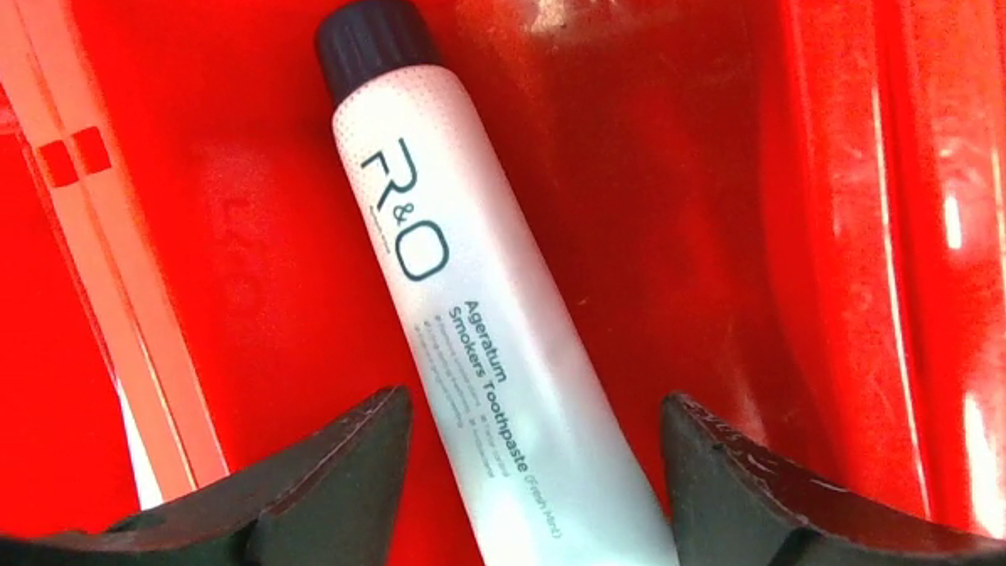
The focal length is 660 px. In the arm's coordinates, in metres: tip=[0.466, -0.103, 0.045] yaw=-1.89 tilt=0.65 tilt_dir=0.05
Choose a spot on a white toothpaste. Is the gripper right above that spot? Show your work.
White toothpaste: pixel (569, 528)
Going straight down, the gripper lands at: (532, 399)
Gap right in the image ~ 0.015 m
Gap up in the image ~ -0.012 m
Image right, in the arm's axes = (cos(yaw), sin(yaw)) = (cos(-1.89), sin(-1.89)) = (-0.314, -0.949)
Image up, in the arm's axes = (-sin(yaw), cos(yaw)) = (0.949, -0.314)
Move = gap right * image right + gap up * image up = 0.015 * (-0.314, -0.949) + (-0.012) * (0.949, -0.314) = (-0.016, -0.010) m
New position = tip + move = (0.466, -0.103) + (-0.016, -0.010) = (0.450, -0.113) m
Distance to move = sqrt((-0.016)**2 + (-0.010)**2) = 0.019 m
Lined up (within 0.02 m)? 0.019 < 0.02, so yes
